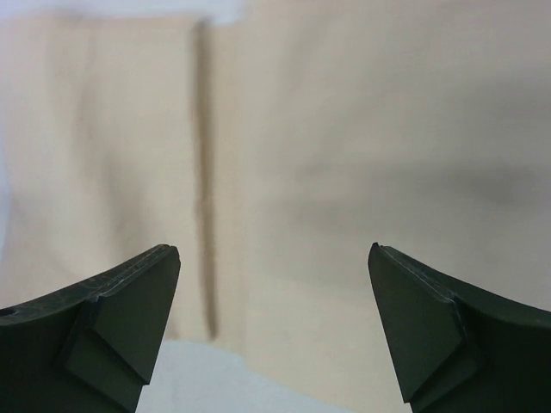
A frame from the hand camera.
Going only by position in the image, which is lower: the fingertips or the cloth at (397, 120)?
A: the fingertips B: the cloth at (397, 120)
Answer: A: the fingertips
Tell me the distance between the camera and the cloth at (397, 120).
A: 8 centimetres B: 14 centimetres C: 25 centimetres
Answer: C: 25 centimetres
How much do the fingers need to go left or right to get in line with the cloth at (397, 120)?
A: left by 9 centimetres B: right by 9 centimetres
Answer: B: right by 9 centimetres
